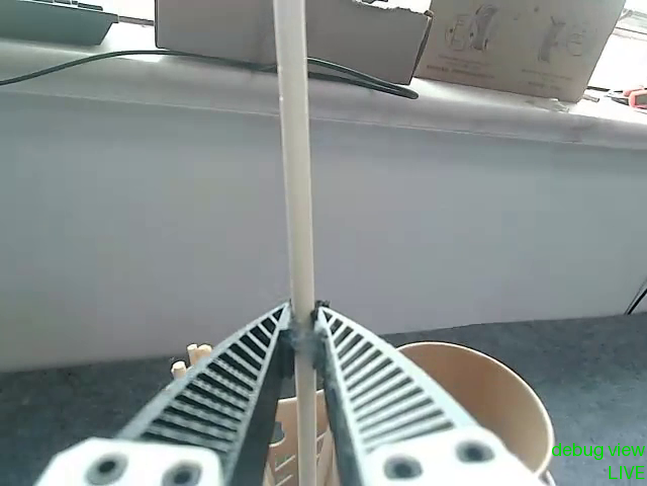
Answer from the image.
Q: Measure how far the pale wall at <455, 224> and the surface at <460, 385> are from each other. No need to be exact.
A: ~26 cm
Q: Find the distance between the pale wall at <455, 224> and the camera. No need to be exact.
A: ~46 cm
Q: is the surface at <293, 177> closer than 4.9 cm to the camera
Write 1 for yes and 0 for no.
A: 0
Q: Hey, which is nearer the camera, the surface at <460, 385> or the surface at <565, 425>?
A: the surface at <460, 385>
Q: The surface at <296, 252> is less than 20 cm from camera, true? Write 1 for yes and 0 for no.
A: 1
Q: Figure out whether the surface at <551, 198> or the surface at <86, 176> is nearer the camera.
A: the surface at <86, 176>
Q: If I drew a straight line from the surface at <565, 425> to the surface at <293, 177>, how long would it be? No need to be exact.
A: ~44 cm
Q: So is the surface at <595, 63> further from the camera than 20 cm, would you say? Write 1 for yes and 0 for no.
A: 1
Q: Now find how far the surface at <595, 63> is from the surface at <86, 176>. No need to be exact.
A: ~46 cm
